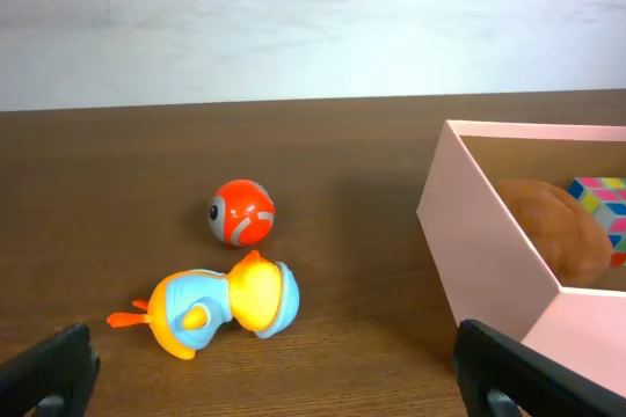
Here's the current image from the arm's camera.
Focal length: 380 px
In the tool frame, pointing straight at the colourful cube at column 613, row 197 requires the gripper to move down.
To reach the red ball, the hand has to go left.
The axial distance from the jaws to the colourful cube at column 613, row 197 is 21.1 centimeters.
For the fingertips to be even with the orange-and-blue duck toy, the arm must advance 11.8 centimeters.
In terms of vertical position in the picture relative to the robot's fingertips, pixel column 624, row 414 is further down.
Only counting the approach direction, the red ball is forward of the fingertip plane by 20.9 centimeters.
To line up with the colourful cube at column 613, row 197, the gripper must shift right.
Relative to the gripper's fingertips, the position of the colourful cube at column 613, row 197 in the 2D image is higher.
